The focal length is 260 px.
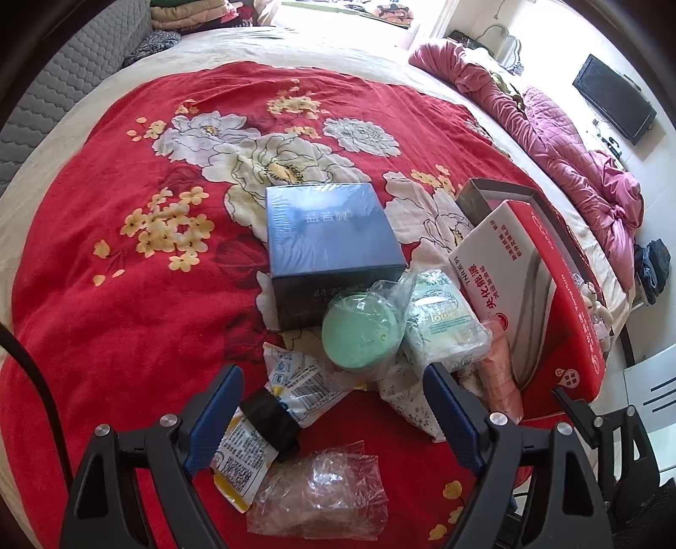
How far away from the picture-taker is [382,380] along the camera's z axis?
155 millimetres

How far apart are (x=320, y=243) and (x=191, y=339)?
0.104 metres

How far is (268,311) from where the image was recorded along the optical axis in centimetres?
18.1

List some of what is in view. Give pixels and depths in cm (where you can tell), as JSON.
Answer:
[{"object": "pink quilt", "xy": [571, 169]}, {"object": "white printed pouch", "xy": [291, 379], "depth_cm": 13.6}, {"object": "dark screen", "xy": [614, 99]}, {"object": "plush red flowered bedspread", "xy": [104, 273]}, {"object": "clear bag", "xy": [321, 490]}]

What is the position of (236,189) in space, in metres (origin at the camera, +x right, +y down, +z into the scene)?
(-0.093, -0.099, 0.216)

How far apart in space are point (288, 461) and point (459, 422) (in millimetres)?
99

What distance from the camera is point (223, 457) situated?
0.107 meters

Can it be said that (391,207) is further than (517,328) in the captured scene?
Yes

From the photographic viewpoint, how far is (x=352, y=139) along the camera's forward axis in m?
0.300

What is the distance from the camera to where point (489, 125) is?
0.575 metres

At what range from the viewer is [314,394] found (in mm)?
132

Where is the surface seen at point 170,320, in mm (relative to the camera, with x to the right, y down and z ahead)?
(-111, 17, 149)

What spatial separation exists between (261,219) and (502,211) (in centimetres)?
20.1

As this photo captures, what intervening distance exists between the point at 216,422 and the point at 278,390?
5.1 centimetres

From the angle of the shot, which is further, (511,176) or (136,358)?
(511,176)

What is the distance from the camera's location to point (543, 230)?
0.168m

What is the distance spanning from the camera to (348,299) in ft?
0.435

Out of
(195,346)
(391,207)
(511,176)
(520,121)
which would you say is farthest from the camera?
(520,121)
